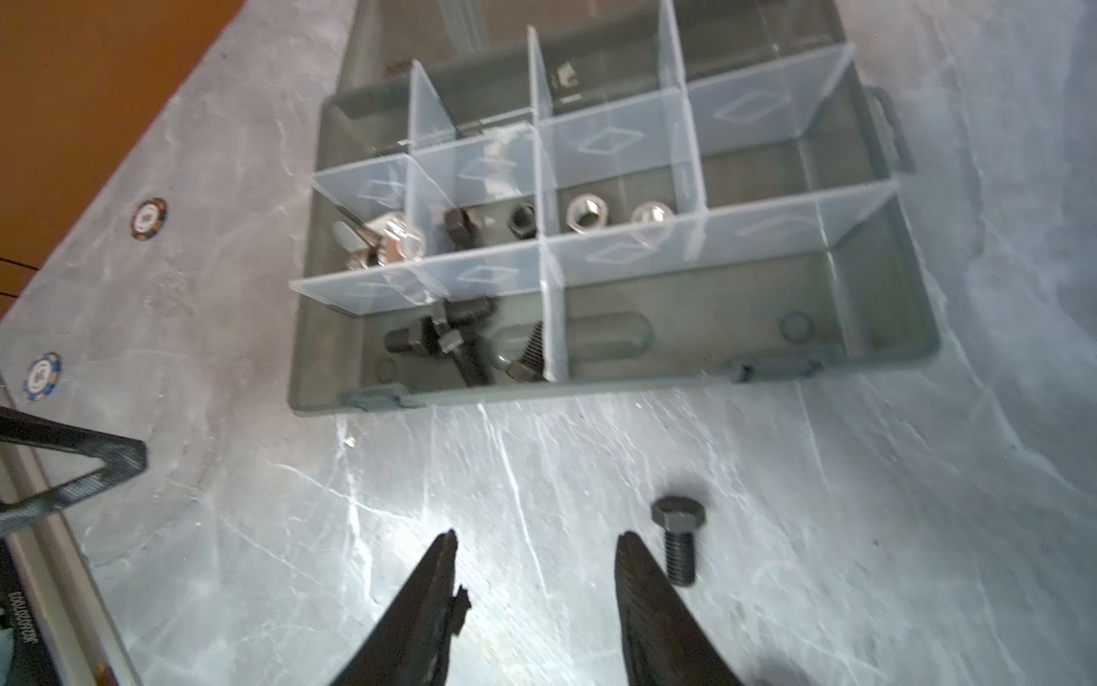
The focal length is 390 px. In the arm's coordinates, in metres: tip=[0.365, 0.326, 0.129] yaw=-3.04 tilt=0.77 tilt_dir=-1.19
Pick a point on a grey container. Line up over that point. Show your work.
Grey container: at (706, 108)
Where the gripper would land: (589, 492)
Gap right in the picture ≈ 0.071 m
Gap up in the picture ≈ 0.175 m
Picture right, in the arm's axes = (cos(yaw), sin(yaw)) = (cos(-3.04), sin(-3.04)) = (-0.995, -0.101)
Picture up, in the arm's axes = (-sin(yaw), cos(yaw)) = (0.101, -0.995)
Move = gap right × picture right + gap up × picture up = 0.071 × (-0.995, -0.101) + 0.175 × (0.101, -0.995) = (-0.053, -0.181) m
Target = tip + move = (0.365, 0.326) + (-0.053, -0.181) = (0.312, 0.145) m
Length of the move = √((-0.053)² + (-0.181)²) = 0.189 m
Lined up to begin with (within 0.02 m)? 0.189 ≥ 0.02, so no
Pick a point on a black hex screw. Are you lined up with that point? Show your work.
Black hex screw: at (676, 513)
Where the gripper would land: (589, 492)
Gap right in the picture ≈ 0.042 m
Gap up in the picture ≈ -0.005 m
Picture right, in the arm's axes = (cos(yaw), sin(yaw)) = (cos(-3.04), sin(-3.04)) = (-0.995, -0.101)
Picture up, in the arm's axes = (-sin(yaw), cos(yaw)) = (0.101, -0.995)
Move = gap right × picture right + gap up × picture up = 0.042 × (-0.995, -0.101) + (-0.005) × (0.101, -0.995) = (-0.042, 0.001) m
Target = tip + move = (0.365, 0.326) + (-0.042, 0.001) = (0.323, 0.327) m
Length of the move = √((-0.042)² + 0.001²) = 0.042 m
Lined up (within 0.02 m)? 0.042 ≥ 0.02, so no
